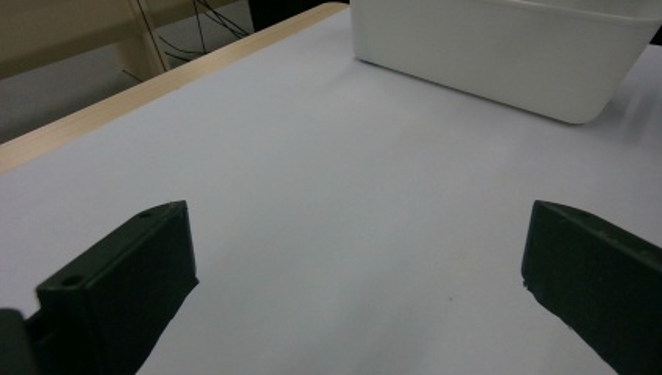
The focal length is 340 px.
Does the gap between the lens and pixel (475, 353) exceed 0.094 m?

Yep.

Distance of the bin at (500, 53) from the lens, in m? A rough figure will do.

0.31

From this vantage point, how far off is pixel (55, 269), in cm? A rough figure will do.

22

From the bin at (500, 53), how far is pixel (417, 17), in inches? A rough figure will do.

3

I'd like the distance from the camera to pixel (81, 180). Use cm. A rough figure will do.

28

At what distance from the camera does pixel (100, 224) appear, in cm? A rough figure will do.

24

